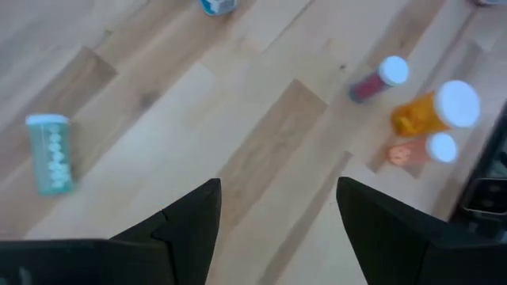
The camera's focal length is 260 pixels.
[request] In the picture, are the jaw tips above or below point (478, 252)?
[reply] Above.
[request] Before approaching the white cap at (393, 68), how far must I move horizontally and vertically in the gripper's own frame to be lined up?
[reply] Right 0.112 m, up 0.042 m.
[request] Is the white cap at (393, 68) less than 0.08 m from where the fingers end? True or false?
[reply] False.
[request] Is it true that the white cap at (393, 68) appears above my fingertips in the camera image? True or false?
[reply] True.
